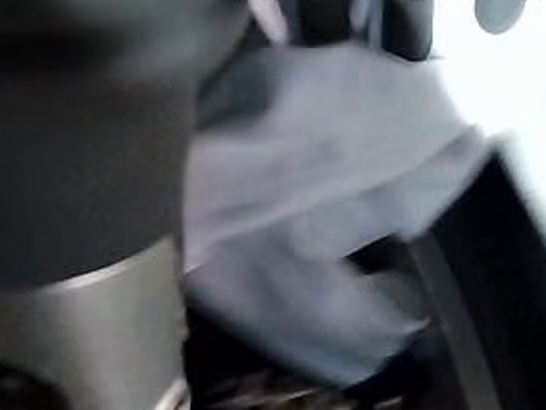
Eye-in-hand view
**How far apart are the spot at pixel (49, 37) and the spot at pixel (156, 237) in real space, point to point, in m?**
around 0.029 m

**How far apart are the spot at pixel (41, 391) and the spot at pixel (77, 52) in real space, point to point, in m?**
around 0.047 m

**How far apart are the spot at pixel (49, 222) and the spot at pixel (97, 258) in real space, point to point, in m?**
around 0.008 m

**Does the spot at pixel (41, 391) lie farther from the camera than the spot at pixel (24, 31)?**
yes

